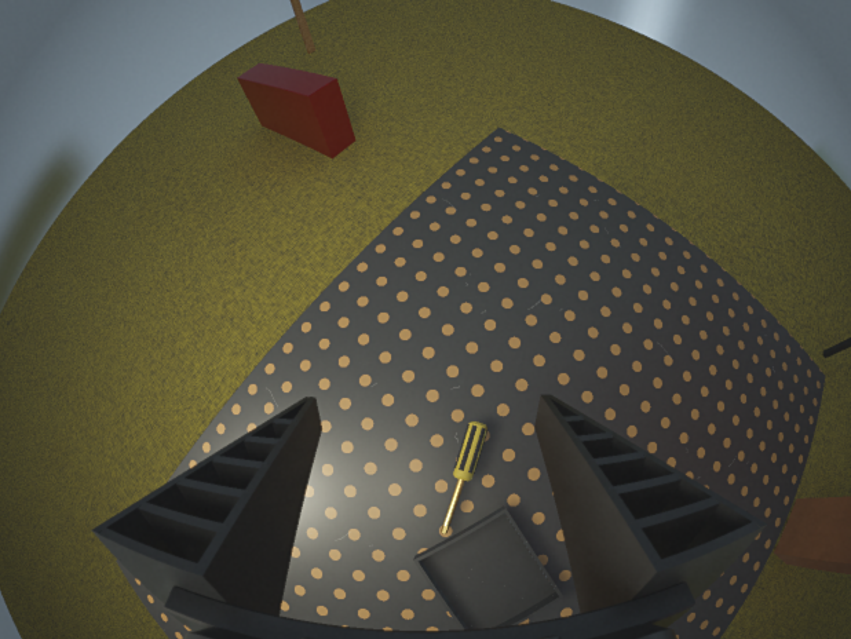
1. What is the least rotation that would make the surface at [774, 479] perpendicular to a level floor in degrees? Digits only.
90
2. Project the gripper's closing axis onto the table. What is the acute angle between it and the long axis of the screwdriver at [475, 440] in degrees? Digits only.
72
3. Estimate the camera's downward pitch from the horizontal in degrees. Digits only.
67
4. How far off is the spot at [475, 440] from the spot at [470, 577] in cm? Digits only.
17.2
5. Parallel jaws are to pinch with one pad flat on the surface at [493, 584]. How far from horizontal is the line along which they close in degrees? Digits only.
90
